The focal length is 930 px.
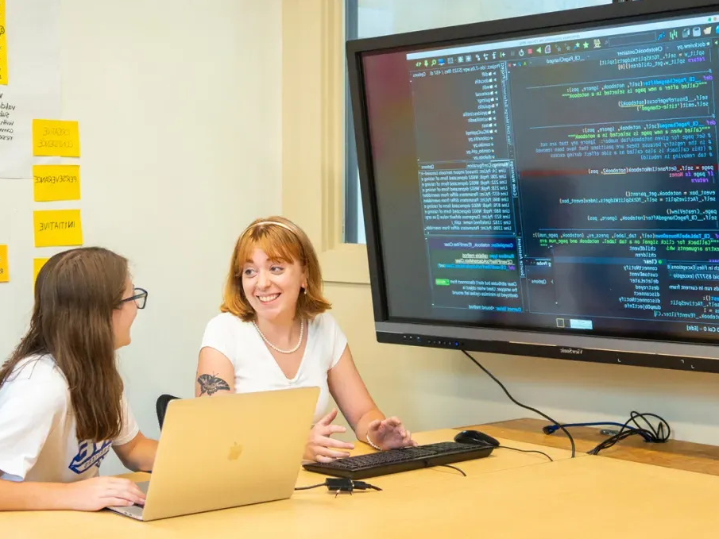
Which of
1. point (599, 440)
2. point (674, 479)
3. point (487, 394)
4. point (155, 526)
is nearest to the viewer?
point (155, 526)

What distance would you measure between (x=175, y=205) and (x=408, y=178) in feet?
2.83

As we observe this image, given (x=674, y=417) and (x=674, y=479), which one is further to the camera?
(x=674, y=417)

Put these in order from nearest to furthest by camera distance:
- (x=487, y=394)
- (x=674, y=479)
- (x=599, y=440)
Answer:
(x=674, y=479) < (x=599, y=440) < (x=487, y=394)

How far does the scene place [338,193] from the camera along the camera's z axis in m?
3.03

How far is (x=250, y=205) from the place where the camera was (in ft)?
10.2

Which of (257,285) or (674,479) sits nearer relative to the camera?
(674,479)

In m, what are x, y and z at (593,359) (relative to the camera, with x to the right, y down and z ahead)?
(0.56, 0.22, 2.21)

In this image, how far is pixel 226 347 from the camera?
235 cm

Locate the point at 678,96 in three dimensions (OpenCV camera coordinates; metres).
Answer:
(0.68, -0.37, 1.99)

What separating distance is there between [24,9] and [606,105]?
1588mm

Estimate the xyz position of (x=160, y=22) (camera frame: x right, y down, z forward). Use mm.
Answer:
(-614, -761, 2873)

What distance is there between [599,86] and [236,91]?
1369 mm

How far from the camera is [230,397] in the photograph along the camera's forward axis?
1488mm

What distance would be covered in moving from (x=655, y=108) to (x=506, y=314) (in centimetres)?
63

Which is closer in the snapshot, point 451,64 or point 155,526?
point 155,526

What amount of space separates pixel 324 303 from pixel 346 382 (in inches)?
8.7

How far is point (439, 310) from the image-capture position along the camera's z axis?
8.05ft

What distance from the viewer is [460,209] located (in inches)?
92.7

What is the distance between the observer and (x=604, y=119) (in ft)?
6.88

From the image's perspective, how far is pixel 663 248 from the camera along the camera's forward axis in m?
2.06

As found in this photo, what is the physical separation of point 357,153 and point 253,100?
2.49 feet

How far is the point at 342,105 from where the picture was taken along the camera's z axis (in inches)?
118
